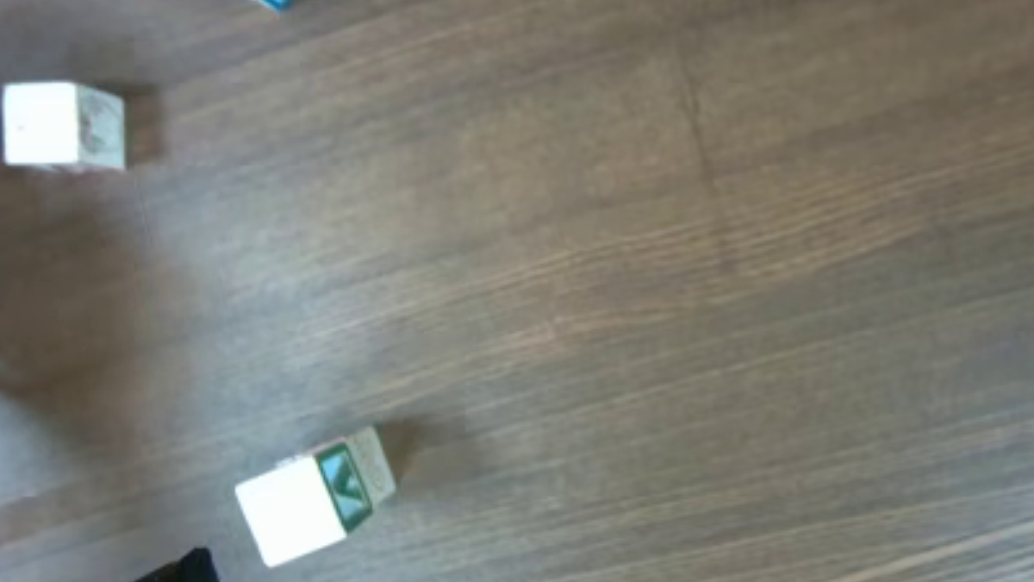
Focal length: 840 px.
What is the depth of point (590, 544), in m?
0.337
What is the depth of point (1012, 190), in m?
0.325
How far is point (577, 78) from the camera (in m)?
0.334
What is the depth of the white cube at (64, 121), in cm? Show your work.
Actual size ≈ 3.2 cm
Opposite edges: (64, 84), (64, 169)
Apparent size = 169 − 84 = 85 px
Depth = focal length × actual size / apparent size = 840 × 3.2 / 85 = 31.6 cm
